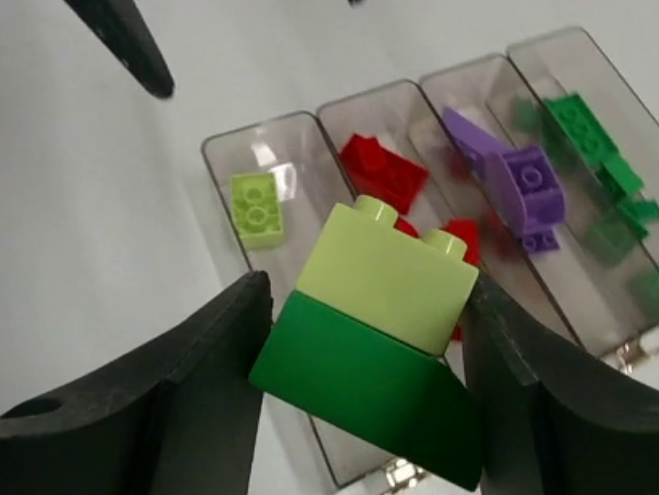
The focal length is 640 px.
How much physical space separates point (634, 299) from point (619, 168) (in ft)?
0.326

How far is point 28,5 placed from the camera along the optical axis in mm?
525

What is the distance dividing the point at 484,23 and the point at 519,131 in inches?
5.24

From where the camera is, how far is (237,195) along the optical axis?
44.9cm

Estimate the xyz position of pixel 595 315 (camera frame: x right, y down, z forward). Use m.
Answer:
(0.190, 0.049, 0.444)

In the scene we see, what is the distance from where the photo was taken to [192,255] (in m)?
0.444

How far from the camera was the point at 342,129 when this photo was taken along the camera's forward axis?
48.4 cm

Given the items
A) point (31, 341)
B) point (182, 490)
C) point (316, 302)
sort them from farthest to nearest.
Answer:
1. point (31, 341)
2. point (316, 302)
3. point (182, 490)

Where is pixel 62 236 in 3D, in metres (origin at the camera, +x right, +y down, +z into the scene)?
(-0.178, -0.008, 0.444)

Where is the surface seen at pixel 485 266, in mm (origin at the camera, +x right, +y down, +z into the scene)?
(112, 14, 450)

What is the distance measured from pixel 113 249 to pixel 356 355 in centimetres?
35.3

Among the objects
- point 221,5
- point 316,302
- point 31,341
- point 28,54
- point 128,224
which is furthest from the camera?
point 221,5

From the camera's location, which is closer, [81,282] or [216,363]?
[216,363]

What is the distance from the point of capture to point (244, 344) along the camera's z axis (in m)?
0.120

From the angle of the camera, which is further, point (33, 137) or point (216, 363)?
point (33, 137)

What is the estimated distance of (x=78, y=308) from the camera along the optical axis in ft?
1.393

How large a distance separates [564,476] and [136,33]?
180mm

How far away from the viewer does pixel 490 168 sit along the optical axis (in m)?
0.440

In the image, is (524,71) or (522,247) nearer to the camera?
(522,247)

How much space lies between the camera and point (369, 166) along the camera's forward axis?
1.468 ft

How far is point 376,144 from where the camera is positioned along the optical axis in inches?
17.93

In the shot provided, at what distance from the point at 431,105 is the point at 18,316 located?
0.309m

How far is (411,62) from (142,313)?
0.967 feet
